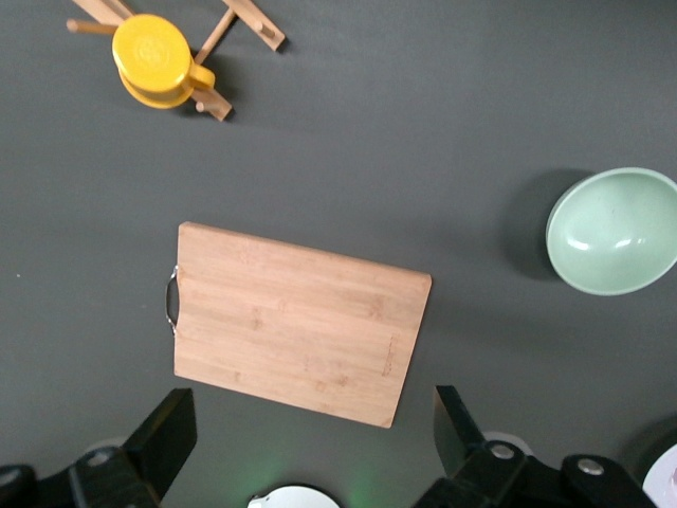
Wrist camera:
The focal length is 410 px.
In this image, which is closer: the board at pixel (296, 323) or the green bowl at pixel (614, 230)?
the green bowl

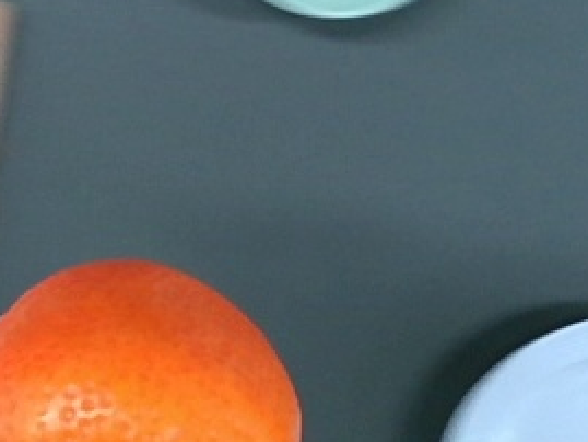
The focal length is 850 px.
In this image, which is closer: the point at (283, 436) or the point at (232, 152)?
the point at (283, 436)

